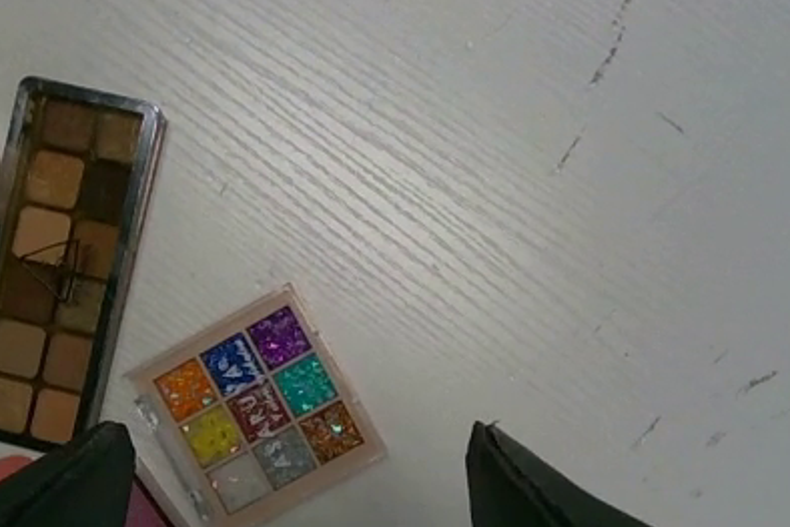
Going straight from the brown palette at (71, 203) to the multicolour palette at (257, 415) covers 10.1 cm.
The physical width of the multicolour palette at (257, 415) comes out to 6.8 cm.
